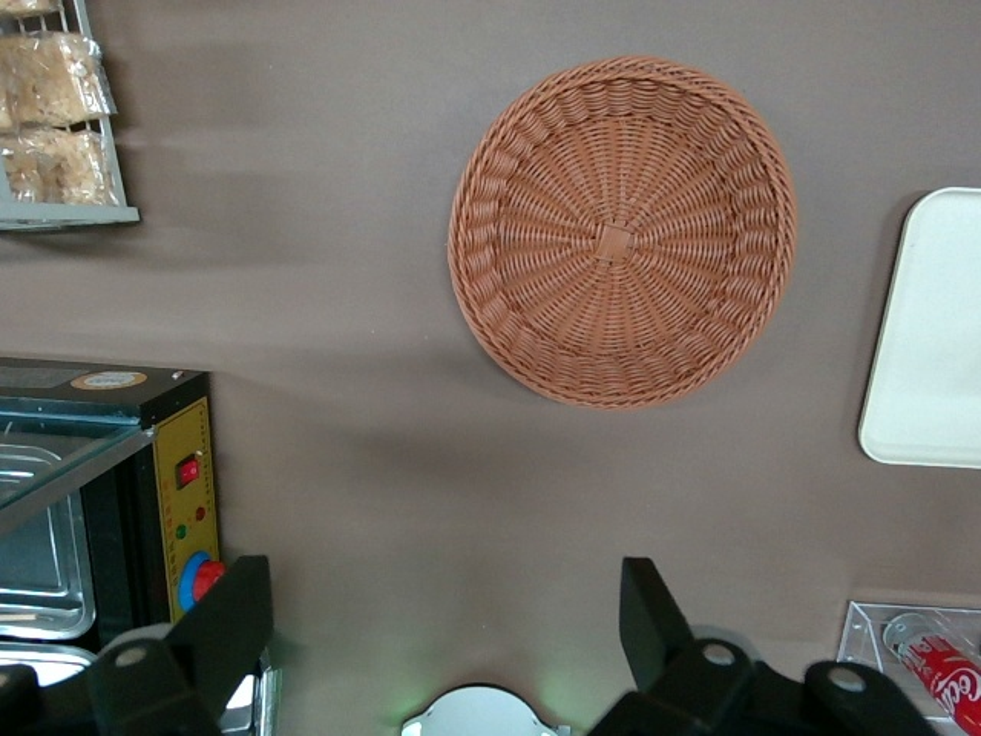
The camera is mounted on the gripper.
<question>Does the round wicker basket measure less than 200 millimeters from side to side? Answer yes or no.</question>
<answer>no</answer>
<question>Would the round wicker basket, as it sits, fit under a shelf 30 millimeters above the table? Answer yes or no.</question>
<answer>no</answer>
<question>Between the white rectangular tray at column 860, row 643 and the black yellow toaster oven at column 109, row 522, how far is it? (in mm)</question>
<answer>776 millimeters</answer>
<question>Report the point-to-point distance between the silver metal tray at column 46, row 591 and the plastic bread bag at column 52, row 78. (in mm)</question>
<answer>455 millimeters</answer>
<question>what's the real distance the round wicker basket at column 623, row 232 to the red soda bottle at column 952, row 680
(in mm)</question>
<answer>529 millimeters</answer>
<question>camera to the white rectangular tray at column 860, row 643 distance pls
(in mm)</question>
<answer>660 millimeters</answer>
